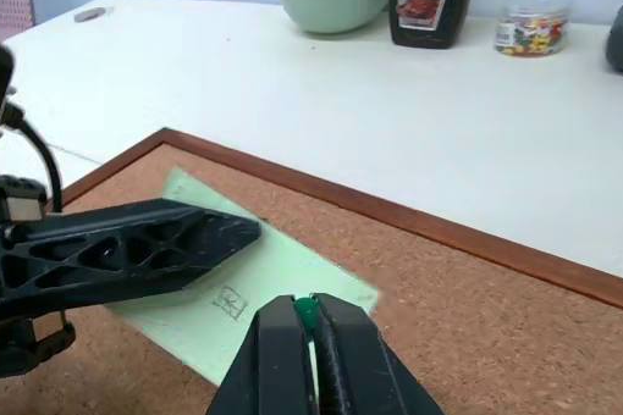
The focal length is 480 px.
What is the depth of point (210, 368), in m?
0.14
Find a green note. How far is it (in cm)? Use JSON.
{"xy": [273, 280], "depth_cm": 13.9}
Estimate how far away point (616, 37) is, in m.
0.37
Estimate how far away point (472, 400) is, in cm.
19.4
